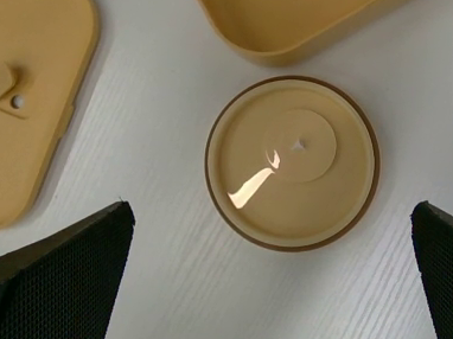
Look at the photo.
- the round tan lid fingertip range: 14.6 cm.
